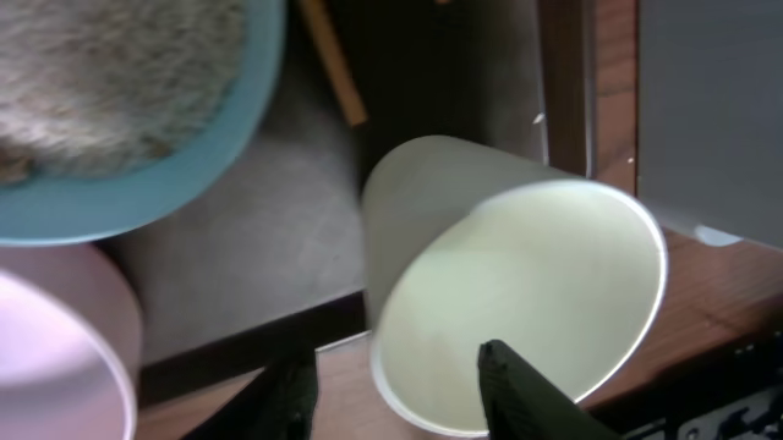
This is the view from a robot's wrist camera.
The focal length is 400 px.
In this image, the depth of the light blue bowl at <58, 212> is roughly 10.2cm.
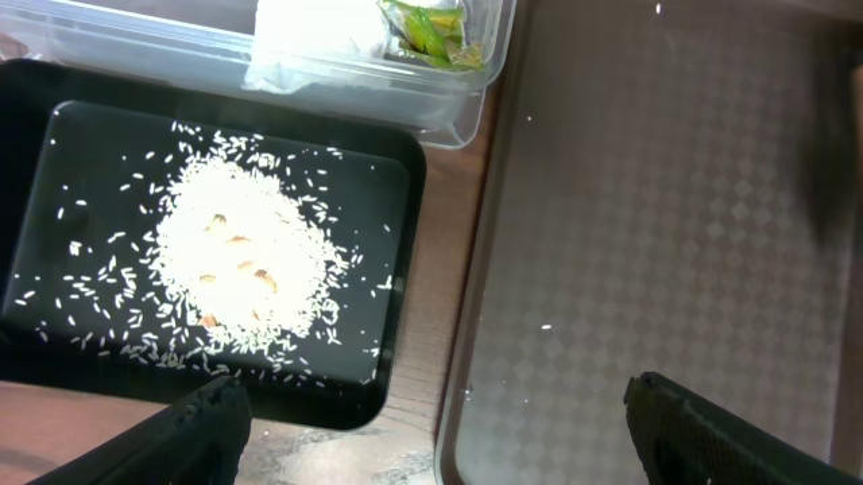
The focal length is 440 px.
In this image, the depth of the black tray at <85, 120> is roughly 30.1cm.
